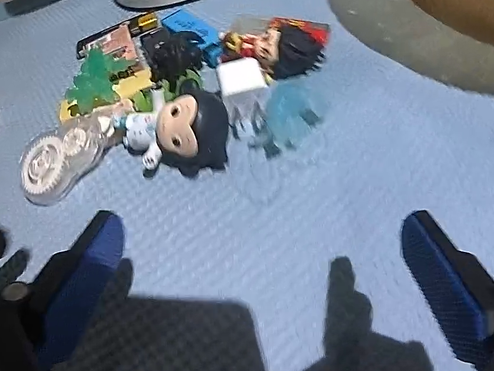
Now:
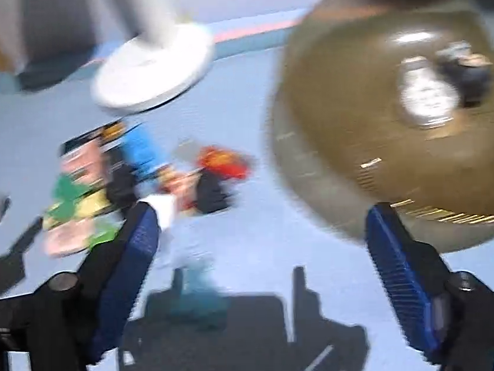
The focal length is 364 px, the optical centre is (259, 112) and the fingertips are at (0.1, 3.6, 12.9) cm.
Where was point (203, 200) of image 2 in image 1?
[285, 60]
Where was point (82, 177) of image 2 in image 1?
[120, 56]
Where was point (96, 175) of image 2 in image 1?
[135, 55]
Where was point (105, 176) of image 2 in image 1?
[146, 56]
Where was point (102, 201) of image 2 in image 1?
[142, 81]
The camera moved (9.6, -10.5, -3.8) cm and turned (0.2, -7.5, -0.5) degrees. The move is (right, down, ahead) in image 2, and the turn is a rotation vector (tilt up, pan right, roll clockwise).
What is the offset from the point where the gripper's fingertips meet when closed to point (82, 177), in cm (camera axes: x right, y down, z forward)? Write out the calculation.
Same point in image 1: (120, 56)
Lens distortion: too large to triangulate
Depth by eye ≈ 31.4 cm
Right of the camera ≈ -16.9 cm
Down from the camera ≈ 6.2 cm
From the fingertips = (right, down, depth) - fingertips = (-16.9, 6.2, 31.4) - (0.1, 3.6, 12.9) = (-17.0, 2.6, 18.5) cm
Is that point where the fingertips would close? no
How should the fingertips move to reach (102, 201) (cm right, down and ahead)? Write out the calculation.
Same point in image 1: (142, 81)
Lens distortion: too large to triangulate
Depth by eye ≈ 30.3 cm
Right of the camera ≈ -14.3 cm
Down from the camera ≈ 8.1 cm
From the fingertips = (right, down, depth) - fingertips = (-14.3, 8.1, 30.3) - (0.1, 3.6, 12.9) = (-14.4, 4.5, 17.4) cm
Is that point where the fingertips would close? no
